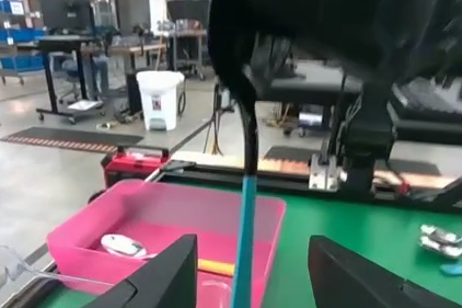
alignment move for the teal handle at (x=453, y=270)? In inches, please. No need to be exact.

11 in right and 8 in down.

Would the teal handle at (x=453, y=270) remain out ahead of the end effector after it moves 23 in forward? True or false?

False.

